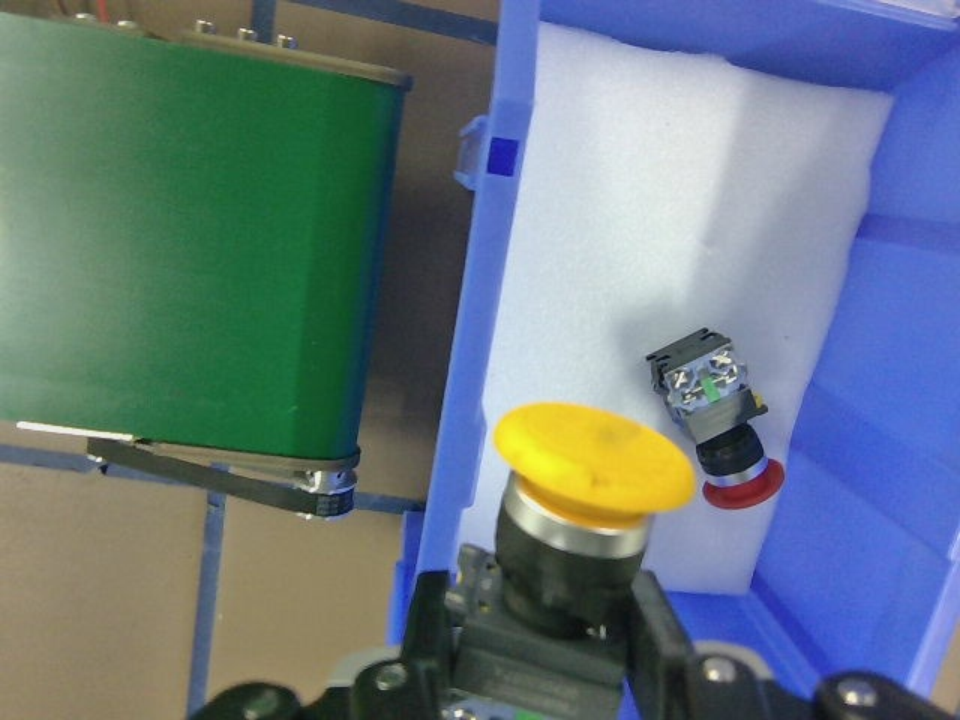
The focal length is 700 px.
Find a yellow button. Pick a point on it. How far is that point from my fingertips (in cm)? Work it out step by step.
Where the fingertips would meet: at (534, 611), depth ≈ 16.0 cm
Yellow button: at (597, 468), depth ≈ 14.6 cm
Ahead = object depth - fingertip depth = 14.6 - 16.0 = -1.4 cm
Right of the fingertips ≈ 1.2 cm
Down from the fingertips ≈ -3.5 cm
Total distance = √(ahead² + right² + down²) = √((-1.4)² + 1.2² + (-3.5)²) = 4.0 cm
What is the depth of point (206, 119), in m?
0.250
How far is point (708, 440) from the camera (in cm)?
31.7
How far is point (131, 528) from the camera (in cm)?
36.7
